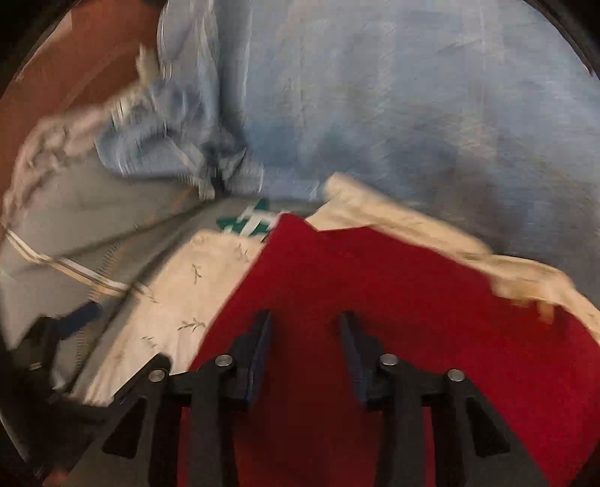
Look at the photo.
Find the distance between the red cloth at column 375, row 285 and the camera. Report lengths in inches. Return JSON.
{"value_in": 5.2}

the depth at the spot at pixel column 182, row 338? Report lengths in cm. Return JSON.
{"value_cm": 15.5}

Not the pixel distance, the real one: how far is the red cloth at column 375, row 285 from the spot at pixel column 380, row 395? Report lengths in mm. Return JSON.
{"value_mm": 78}

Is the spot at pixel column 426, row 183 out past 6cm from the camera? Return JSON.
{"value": true}

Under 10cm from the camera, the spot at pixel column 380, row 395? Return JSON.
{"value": true}

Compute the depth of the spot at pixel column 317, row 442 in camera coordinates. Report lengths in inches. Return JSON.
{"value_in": 3.1}

